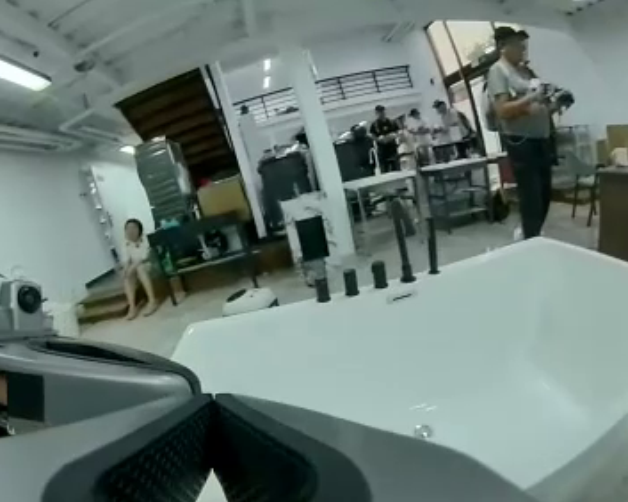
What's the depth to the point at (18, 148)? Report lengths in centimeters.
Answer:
Estimated at 181.7 cm.
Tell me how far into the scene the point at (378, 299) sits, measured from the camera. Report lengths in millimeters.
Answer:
Estimated at 936 mm.
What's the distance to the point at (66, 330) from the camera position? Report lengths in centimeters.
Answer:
Depth: 192.9 cm.
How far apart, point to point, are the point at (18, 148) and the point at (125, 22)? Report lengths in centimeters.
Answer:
roughly 207.7 cm
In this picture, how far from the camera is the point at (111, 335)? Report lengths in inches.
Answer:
That's 82.3 in.
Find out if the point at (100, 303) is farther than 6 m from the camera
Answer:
no
